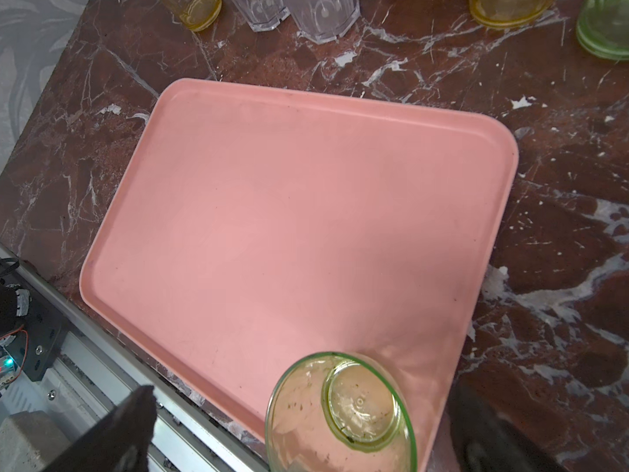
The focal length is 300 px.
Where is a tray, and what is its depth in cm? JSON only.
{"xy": [299, 195], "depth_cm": 27.2}
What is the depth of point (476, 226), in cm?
21.0
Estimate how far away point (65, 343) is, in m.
0.343
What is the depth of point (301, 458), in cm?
16.5
